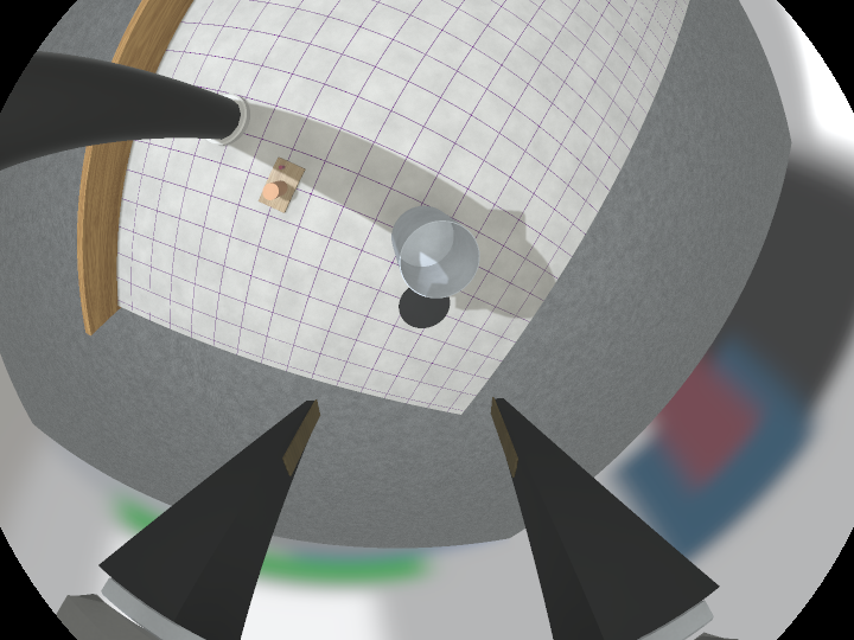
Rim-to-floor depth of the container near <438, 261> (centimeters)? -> 13
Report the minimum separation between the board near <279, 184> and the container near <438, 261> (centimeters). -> 18
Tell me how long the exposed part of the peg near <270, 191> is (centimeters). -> 5
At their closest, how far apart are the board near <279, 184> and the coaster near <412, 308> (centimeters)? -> 26
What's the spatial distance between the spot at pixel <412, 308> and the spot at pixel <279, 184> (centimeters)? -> 33
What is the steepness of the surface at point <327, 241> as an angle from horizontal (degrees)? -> 0
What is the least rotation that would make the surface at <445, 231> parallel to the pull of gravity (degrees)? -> 89
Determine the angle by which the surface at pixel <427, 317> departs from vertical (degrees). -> 90
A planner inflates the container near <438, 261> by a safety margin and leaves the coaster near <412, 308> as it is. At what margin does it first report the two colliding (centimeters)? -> 3
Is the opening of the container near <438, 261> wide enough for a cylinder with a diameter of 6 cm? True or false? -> true
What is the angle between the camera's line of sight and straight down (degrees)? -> 33
